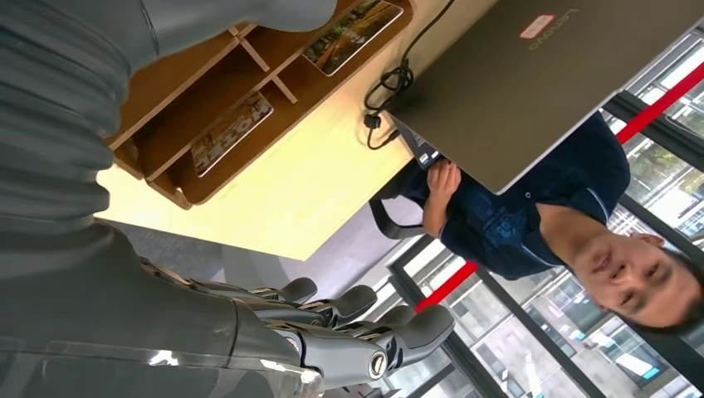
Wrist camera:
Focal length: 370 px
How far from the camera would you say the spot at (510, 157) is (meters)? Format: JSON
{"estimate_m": 0.347}
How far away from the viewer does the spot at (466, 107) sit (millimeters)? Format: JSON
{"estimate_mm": 430}
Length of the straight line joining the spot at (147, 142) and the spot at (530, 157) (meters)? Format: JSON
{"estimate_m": 0.308}
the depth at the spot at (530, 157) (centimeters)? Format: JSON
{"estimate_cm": 33.2}
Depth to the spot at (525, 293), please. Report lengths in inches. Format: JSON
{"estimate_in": 133.5}
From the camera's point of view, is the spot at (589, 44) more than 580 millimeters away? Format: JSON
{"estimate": false}
